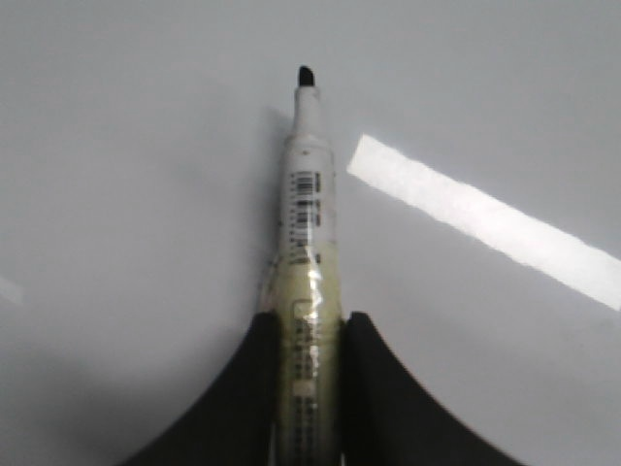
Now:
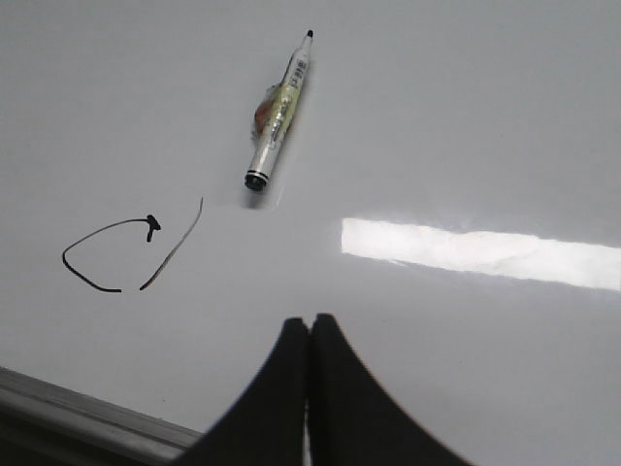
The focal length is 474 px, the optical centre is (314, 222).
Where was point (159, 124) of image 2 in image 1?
[27, 215]
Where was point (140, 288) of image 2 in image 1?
out of view
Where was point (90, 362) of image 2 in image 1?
out of view
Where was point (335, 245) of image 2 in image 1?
out of view
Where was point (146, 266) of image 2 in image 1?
out of view
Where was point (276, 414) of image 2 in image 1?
on the gripper
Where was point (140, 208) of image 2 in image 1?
out of view
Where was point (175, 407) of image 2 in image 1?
out of view
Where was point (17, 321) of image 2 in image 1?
out of view
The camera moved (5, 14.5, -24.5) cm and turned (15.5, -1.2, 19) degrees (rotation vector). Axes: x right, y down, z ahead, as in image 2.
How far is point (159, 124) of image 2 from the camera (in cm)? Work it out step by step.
Same point in image 1: (27, 215)
Lens distortion: small
With the camera's turn undone = (27, 215) rotated by (-15.5, 1.2, -19) degrees = (59, 442)
Disparity in y = 442 - 124 = 318 px
Pixels from centre = 442 - 222 = 220 px
Depth = (focal length · move down - pixels from centre · move ahead) / disparity = (474 · 14.5 - 220 · (-24.5)) / 318 = (6873 - (-5390)) / 318 = 12263 / 318 = 38.6 cm
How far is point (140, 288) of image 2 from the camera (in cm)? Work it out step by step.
Same point in image 1: out of view, so can't triangulate
Estimated depth ≈ 32.7 cm
